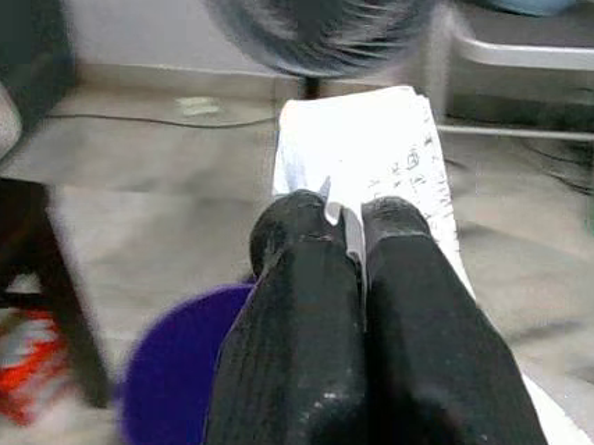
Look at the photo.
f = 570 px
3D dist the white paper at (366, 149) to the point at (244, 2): 498 mm
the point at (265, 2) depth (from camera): 563 mm
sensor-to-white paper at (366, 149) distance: 116 mm
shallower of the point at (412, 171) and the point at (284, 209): The point at (284, 209)
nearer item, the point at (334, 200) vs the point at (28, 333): The point at (334, 200)
